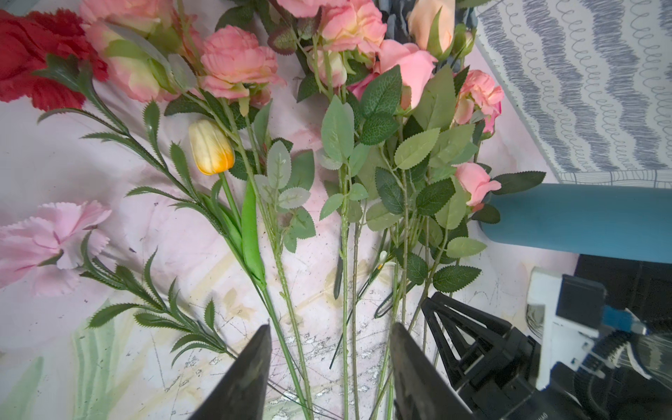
The blue vase at [603, 221] stays put; if you carried the red carnation at [59, 37] there, would you move it right or left across the image?
a. left
b. right
-> b
To reach the blue vase at [603, 221], which way would the yellow tulip at [211, 146] need to slide across the image, right or left?
a. right
b. left
-> a
To get to the red carnation at [59, 37], what vertical direction in the photo does the blue vase at [603, 221] need to move in?
a. up
b. down
-> a
which direction in depth does the red carnation at [59, 37] travel to get to the blue vase at [603, 221]: farther from the camera or closer to it?
a. farther
b. closer
-> a
To be placed on the yellow tulip at [211, 146], does the blue vase at [603, 221] have to go down or up in the frame?
a. up
b. down
-> a
